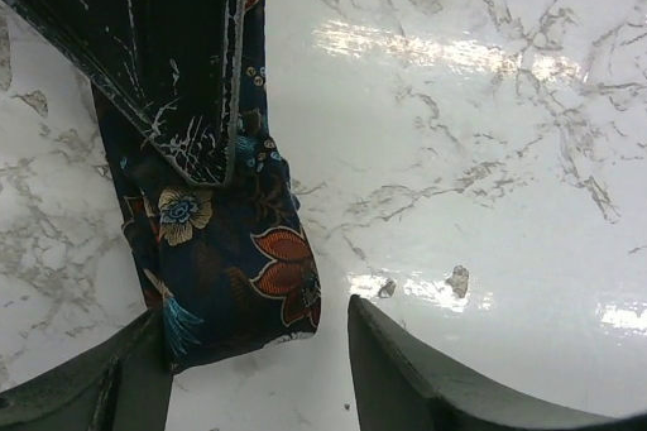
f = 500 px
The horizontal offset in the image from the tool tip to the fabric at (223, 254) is 0.4in left.
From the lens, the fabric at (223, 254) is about 5.1in away.
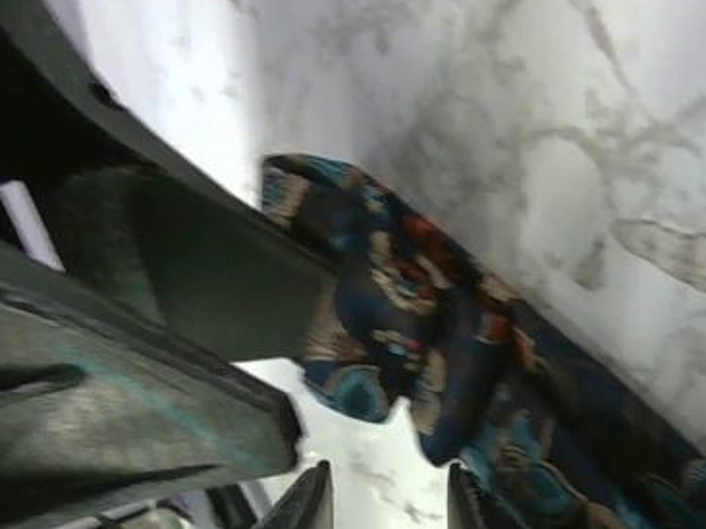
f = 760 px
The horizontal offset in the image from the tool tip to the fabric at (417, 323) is 0.2in right.
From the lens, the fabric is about 5.9in away.
